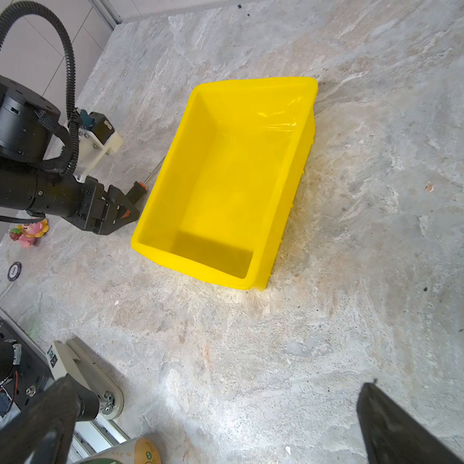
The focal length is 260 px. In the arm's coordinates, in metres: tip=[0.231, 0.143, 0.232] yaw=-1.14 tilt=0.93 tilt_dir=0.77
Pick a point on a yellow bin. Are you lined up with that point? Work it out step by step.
Yellow bin: pixel (212, 221)
Where the gripper would land if it went straight down: (306, 366)
Error right in the image ≈ -0.113 m
Error up in the image ≈ 0.185 m
Image right, in the arm's axes = (cos(yaw), sin(yaw)) = (cos(-1.14), sin(-1.14)) = (0.418, -0.909)
Image up, in the arm's axes = (-sin(yaw), cos(yaw)) = (0.909, 0.418)
Move = error right × image right + error up × image up = -0.113 × (0.418, -0.909) + 0.185 × (0.909, 0.418) = (0.121, 0.180) m
Target = tip + move = (0.231, 0.143) + (0.121, 0.180) = (0.352, 0.323) m
Length of the move = √(0.121² + 0.180²) = 0.217 m
Lined up (within 0.02 m)? 0.217 ≥ 0.02, so no
